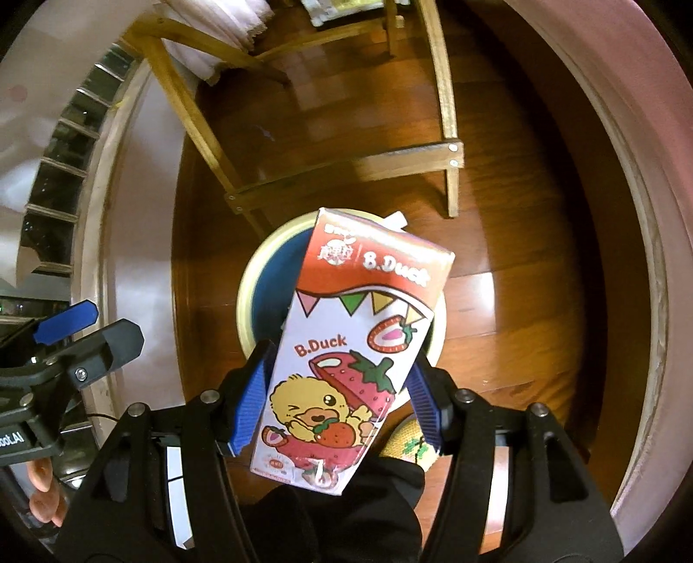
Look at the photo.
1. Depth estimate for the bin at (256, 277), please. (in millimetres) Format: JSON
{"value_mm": 379}
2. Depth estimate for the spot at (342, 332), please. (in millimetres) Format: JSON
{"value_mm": 100}
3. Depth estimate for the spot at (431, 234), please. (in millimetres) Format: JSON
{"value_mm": 559}
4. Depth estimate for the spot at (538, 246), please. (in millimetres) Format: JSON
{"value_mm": 488}
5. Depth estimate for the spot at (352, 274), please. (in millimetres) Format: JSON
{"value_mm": 99}
